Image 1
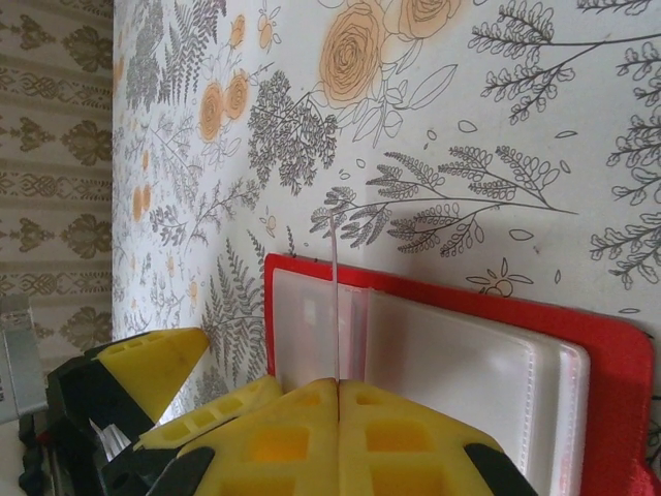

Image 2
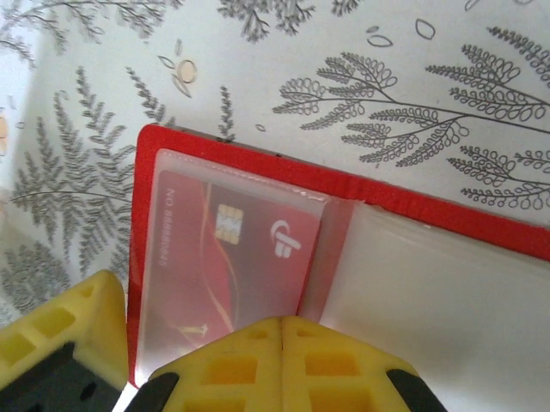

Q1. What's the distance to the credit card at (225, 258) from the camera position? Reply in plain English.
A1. Close to 4.0in.

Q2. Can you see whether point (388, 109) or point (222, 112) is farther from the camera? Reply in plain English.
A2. Point (222, 112) is deeper.

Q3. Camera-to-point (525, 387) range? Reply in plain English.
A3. 3.0in or so.

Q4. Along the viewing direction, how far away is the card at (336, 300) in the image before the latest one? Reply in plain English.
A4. Maybe 5.6in.

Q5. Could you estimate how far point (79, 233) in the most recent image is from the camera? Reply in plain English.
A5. Around 6.0in.

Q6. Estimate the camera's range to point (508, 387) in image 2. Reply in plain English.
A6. The depth is 3.0in.

